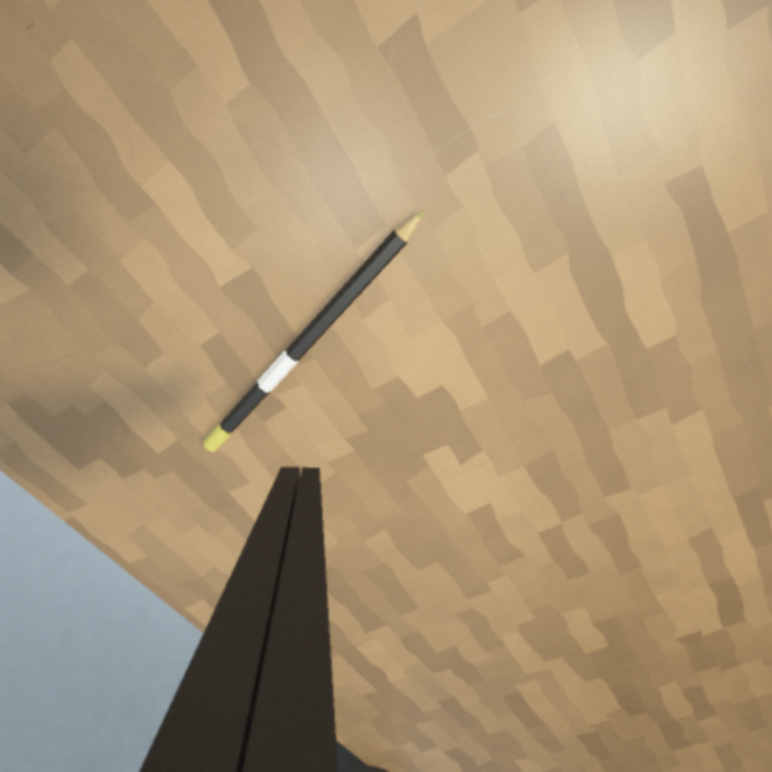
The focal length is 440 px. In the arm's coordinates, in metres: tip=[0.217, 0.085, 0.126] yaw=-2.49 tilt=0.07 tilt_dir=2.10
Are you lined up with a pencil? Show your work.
Pencil: at (314, 331)
Where the gripper would land: (325, 344)
Gap right in the picture ≈ -0.004 m
Gap up in the picture ≈ 0.009 m
Picture right, in the arm's axes = (cos(yaw), sin(yaw)) = (cos(-2.49), sin(-2.49)) = (-0.795, -0.606)
Picture up, in the arm's axes = (-sin(yaw), cos(yaw)) = (0.606, -0.795)
Move = gap right * picture right + gap up * picture up = -0.004 * (-0.795, -0.606) + 0.009 * (0.606, -0.795) = (0.009, -0.005) m
Goal = tip + move = (0.217, 0.085) + (0.009, -0.005) = (0.226, 0.080) m
Length of the move = sqrt(0.009^2 + (-0.005)^2) = 0.010 m
Lined up (within 0.02 m)? 0.010 < 0.02, so yes
